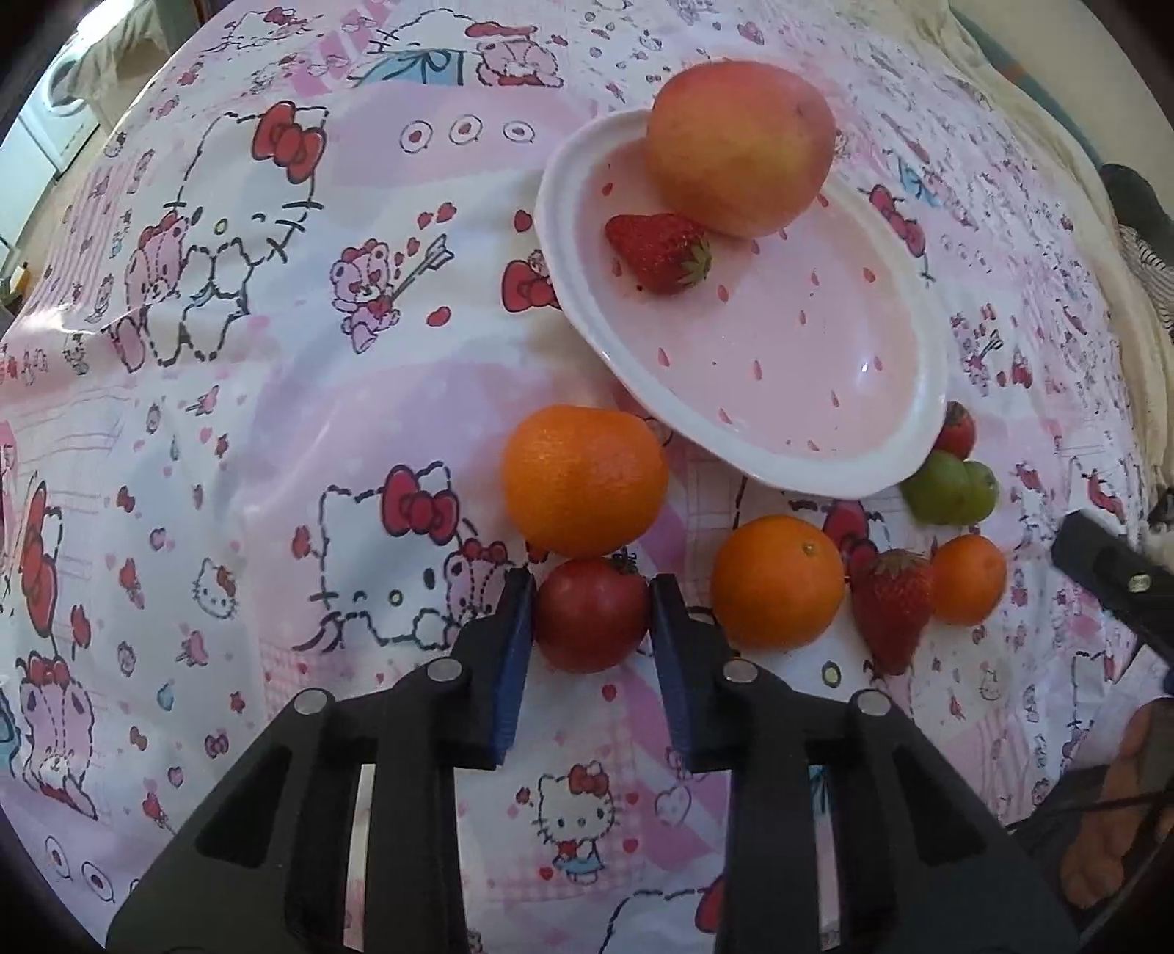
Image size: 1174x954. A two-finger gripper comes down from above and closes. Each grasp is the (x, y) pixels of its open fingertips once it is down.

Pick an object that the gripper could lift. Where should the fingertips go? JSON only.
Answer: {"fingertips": [[667, 622], [851, 575]]}

